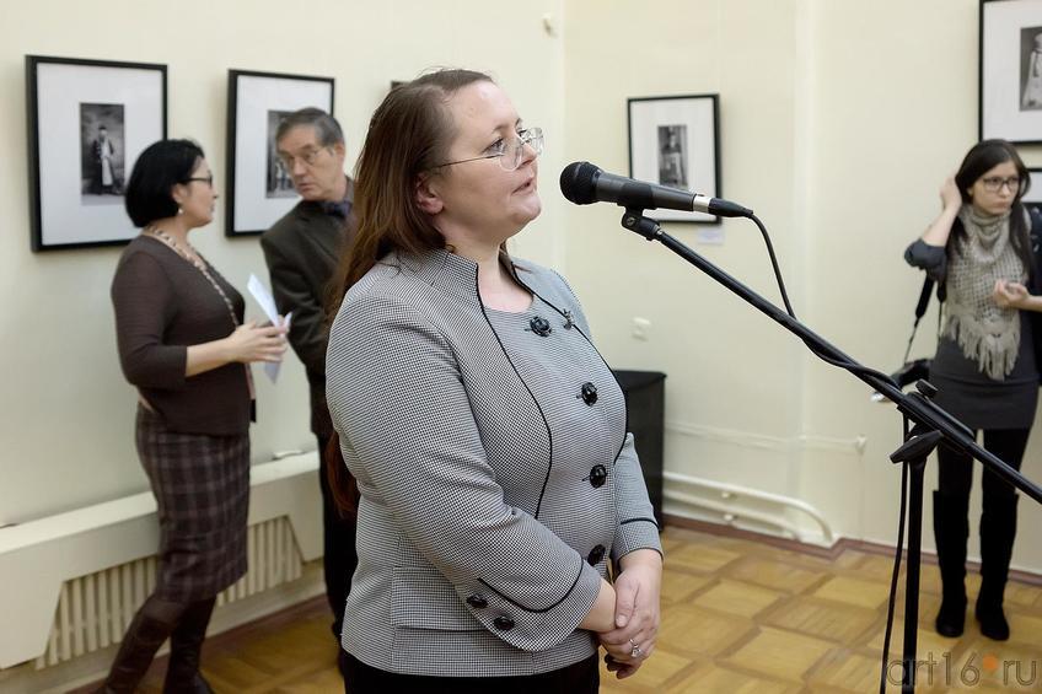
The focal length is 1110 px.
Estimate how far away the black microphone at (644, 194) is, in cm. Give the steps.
Opposite edges: (562, 192), (751, 210)
Physical size parallel to the image plane ~ 28.0 cm
Size in the image = sqrt((751 - 562)**2 + (210 - 192)**2) = 190 px
Depth = focal length * physical size / size in the image = 1110 * 28.0 / 190 = 163.6 cm
